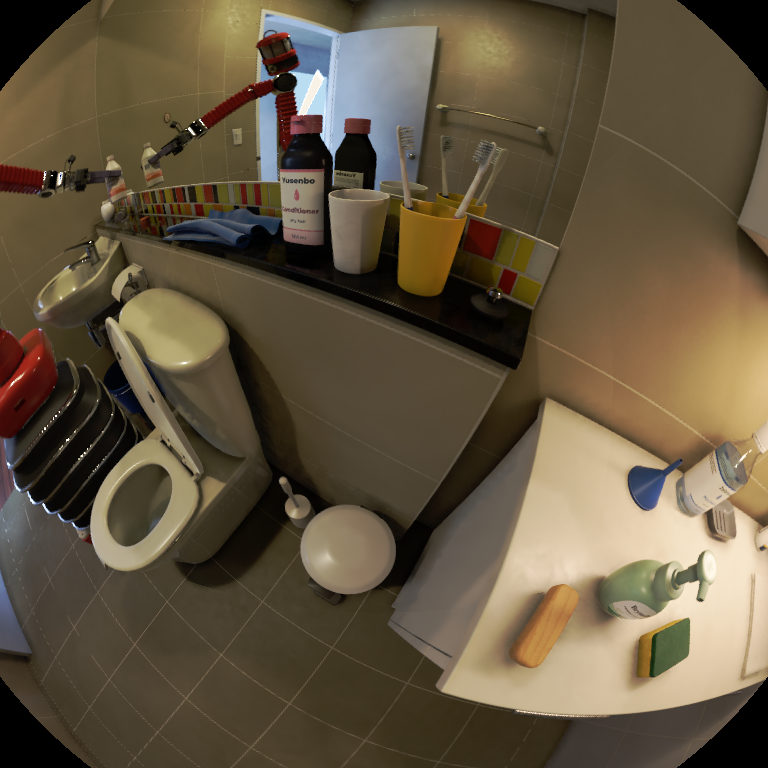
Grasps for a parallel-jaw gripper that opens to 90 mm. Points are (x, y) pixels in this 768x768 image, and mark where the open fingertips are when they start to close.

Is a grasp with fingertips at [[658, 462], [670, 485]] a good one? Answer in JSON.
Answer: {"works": true}

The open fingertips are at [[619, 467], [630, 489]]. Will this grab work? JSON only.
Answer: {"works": false, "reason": "misses"}

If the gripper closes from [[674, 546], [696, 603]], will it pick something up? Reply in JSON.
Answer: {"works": true}

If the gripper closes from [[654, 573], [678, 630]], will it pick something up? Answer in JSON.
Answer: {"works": false, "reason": "slips"}

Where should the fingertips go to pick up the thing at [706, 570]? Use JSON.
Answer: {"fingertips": [[672, 573], [695, 592]]}

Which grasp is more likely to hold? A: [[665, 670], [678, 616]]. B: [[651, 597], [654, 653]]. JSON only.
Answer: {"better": "A", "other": "finger_hits_object"}

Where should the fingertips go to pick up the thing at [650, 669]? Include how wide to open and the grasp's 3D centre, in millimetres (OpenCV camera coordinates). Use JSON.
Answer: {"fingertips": [[637, 683], [648, 625]], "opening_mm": 84, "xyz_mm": [327, 340, 136]}

